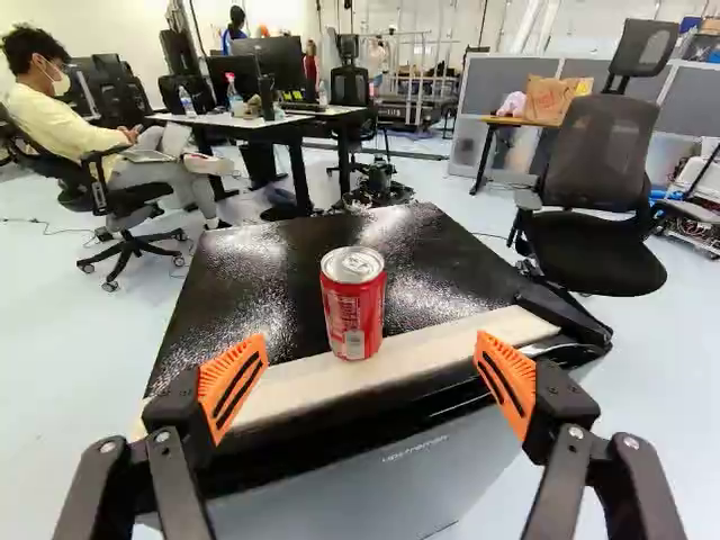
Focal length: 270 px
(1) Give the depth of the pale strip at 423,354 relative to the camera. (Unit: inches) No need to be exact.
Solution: Around 11 in
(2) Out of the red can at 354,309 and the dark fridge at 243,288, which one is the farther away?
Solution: The dark fridge
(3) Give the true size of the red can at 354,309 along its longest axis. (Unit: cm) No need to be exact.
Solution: Around 11 cm
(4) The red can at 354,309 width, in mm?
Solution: Around 53 mm
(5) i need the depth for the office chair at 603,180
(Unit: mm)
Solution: Around 1154 mm
